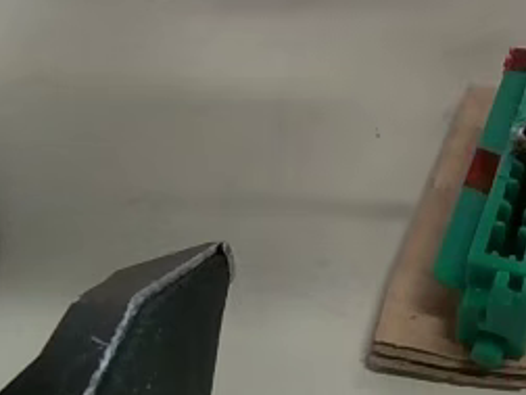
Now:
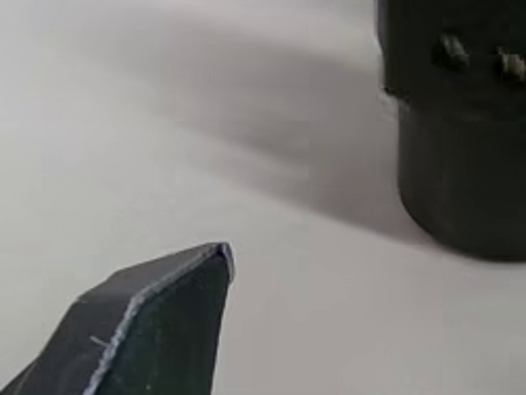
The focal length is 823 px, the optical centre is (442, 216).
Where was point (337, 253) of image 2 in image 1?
out of view
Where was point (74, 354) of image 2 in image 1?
on the gripper
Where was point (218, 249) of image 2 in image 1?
on the gripper
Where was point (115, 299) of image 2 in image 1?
on the gripper
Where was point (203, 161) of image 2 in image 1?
out of view
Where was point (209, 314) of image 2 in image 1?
on the gripper
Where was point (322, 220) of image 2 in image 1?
out of view
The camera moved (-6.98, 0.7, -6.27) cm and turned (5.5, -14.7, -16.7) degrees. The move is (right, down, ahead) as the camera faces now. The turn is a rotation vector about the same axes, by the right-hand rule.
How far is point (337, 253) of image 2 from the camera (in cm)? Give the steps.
Same point in image 1: out of view, so can't triangulate
Depth ≈ 16.9 cm
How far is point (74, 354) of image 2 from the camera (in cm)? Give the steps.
Same point in image 1: it moves with the camera, so can't triangulate
Depth ≈ 6.8 cm
